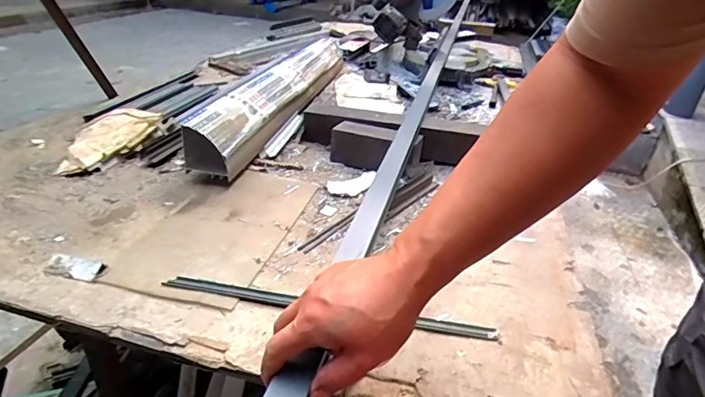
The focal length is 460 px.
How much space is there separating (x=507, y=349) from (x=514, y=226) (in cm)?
24.4

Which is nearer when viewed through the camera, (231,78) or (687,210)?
(231,78)

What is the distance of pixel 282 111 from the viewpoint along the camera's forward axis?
3.830 feet

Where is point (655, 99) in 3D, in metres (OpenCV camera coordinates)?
(0.245, -0.080, 0.376)

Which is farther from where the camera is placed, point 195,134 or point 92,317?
point 195,134

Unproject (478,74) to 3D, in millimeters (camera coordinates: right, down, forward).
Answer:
(469, -464, 1731)

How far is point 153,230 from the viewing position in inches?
29.76

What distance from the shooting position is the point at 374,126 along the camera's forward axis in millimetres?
1102

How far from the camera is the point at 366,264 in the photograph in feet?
1.411

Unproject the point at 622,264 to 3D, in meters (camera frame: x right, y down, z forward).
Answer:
(1.177, 0.285, 2.024)

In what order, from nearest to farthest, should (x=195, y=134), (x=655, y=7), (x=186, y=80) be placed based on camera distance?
(x=655, y=7) < (x=195, y=134) < (x=186, y=80)

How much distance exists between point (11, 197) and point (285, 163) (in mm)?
510

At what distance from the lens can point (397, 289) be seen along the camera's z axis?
15.47 inches

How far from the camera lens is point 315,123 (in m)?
1.241

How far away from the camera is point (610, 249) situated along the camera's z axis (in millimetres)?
2119

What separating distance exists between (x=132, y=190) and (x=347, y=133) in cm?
46.4

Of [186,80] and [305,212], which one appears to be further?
[186,80]

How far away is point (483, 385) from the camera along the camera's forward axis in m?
0.525

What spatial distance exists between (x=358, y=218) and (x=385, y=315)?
0.954ft

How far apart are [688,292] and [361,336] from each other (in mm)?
1996

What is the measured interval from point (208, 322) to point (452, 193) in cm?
35.8

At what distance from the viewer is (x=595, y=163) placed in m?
0.389

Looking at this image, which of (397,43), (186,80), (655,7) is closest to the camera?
(655,7)
